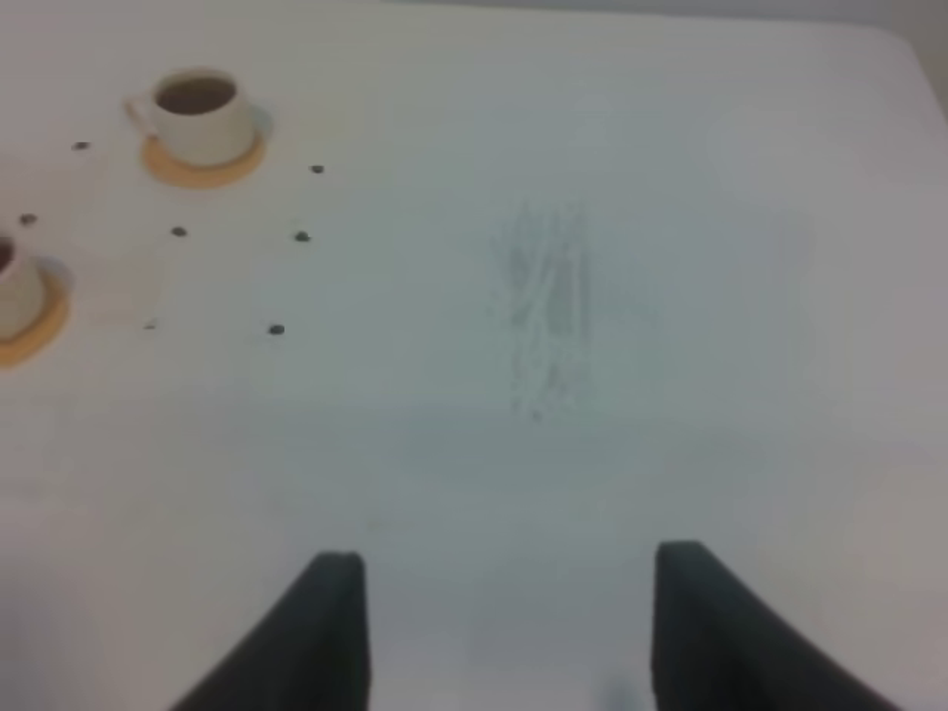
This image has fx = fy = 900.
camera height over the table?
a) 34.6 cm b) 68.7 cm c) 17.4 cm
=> a)
